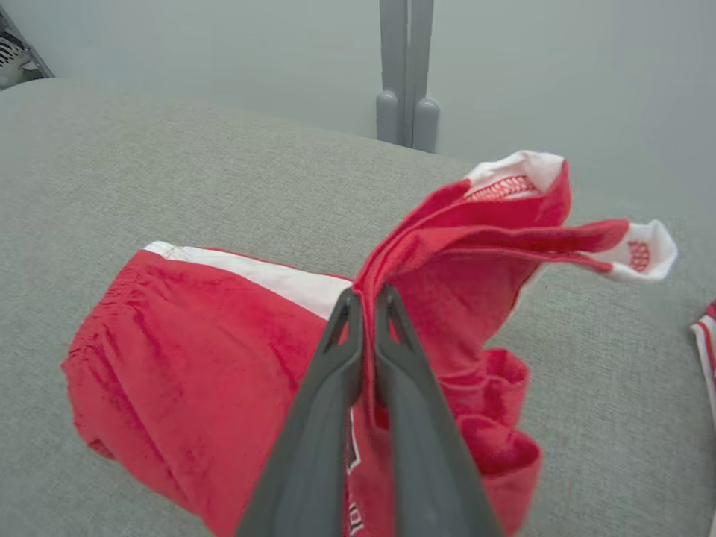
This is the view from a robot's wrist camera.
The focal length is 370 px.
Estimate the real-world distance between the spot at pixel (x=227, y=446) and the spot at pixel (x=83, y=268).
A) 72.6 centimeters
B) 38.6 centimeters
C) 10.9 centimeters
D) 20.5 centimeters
D
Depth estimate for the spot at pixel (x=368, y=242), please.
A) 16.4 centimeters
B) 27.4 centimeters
B
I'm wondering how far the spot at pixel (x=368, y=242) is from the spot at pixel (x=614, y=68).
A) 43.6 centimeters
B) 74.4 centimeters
A
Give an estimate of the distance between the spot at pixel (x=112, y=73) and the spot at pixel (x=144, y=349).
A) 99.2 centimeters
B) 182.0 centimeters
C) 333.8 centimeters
A
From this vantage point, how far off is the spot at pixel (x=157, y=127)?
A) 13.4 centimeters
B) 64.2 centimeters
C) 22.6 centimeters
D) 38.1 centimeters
D
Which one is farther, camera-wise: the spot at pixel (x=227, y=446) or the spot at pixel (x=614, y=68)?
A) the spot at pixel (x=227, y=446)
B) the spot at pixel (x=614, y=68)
B
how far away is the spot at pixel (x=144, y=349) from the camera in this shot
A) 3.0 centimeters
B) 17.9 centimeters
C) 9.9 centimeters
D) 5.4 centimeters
B
